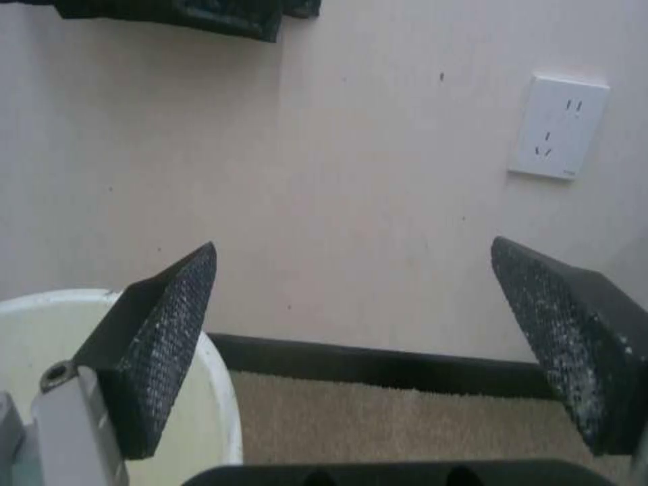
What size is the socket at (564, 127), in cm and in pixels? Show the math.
Actual size ≈ 9.2 cm
Edges: (522, 116), (594, 136)
Size in pixels = √((594 - 522)² + (136 - 116)²) = 75 px
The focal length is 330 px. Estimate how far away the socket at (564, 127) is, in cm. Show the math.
Depth = focal length × actual size / size in pixels = 330 × 9.2 / 75 = 40.5 cm
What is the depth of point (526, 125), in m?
0.384
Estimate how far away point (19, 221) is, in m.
0.461
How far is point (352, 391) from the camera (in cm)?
54.3
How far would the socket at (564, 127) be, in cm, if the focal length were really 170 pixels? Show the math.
Depth = focal length × actual size / size in pixels = 170 × 9.2 / 75 = 20.9 cm
